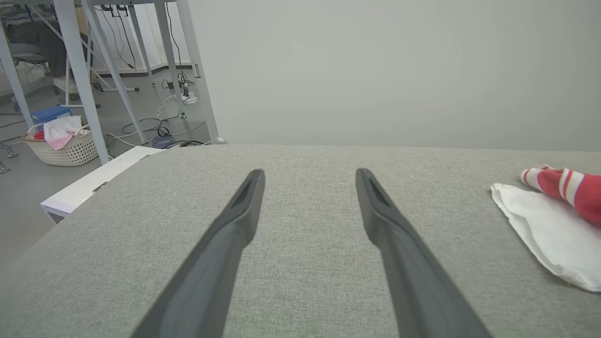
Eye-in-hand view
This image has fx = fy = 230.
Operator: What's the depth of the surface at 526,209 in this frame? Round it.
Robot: 24 cm
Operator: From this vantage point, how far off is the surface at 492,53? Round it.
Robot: 49 cm
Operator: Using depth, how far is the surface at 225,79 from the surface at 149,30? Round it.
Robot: 258 cm
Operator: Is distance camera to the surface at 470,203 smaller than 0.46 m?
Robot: yes
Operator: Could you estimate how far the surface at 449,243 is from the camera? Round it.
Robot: 21 cm
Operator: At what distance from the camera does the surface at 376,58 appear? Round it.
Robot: 53 cm
